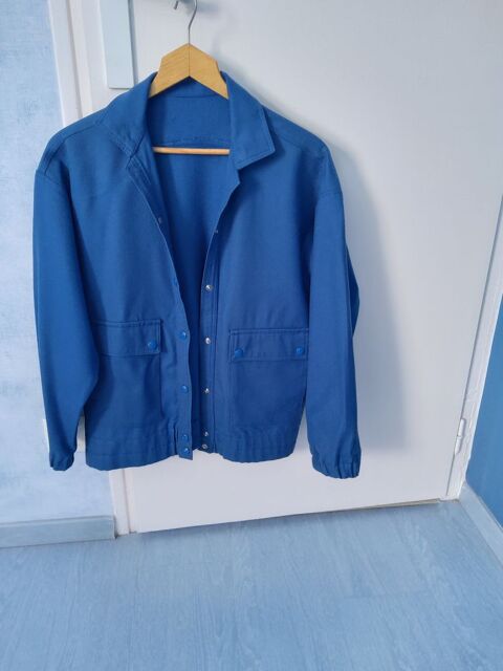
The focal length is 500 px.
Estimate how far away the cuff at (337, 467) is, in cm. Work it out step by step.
Edge pixels: (312, 466), (360, 469)
Real span ~ 10.2 cm
Span in the image = sqrt((360 - 312)**2 + (469 - 466)**2) = 48 px
Depth = focal length * real span / span in the image = 500 * 10.2 / 48 = 106.2 cm
